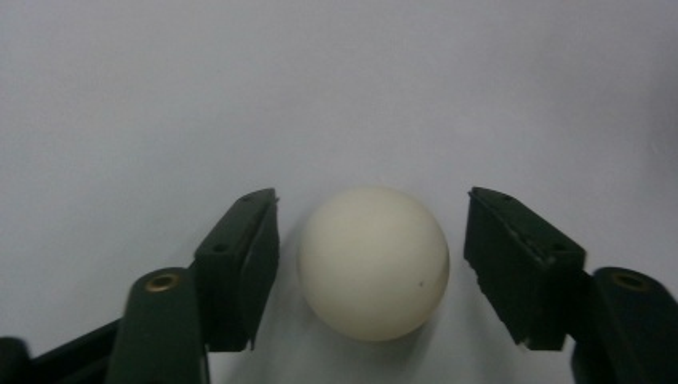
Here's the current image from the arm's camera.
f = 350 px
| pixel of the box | box not found |
| white ball pixel | <371, 264> |
